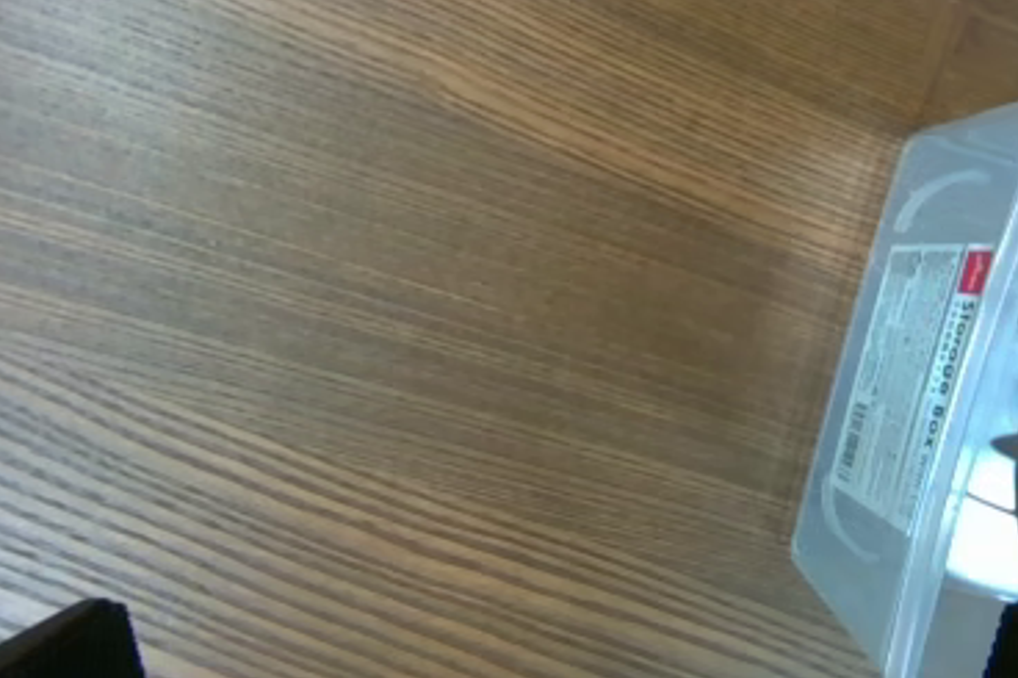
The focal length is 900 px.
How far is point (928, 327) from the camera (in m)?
0.25
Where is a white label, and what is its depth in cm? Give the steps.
Position in the image: (936, 278)
Opposite edges: (868, 506), (943, 248)
Span in pixels = √((943 − 868)² + (506 − 248)²) = 269 px
Physical span ≈ 7.8 cm
Distance from the camera = focal length × physical span ÷ span in pixels = 900 × 7.8 ÷ 269 = 26.1 cm
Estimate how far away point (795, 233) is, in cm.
31.1
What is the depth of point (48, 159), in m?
0.27
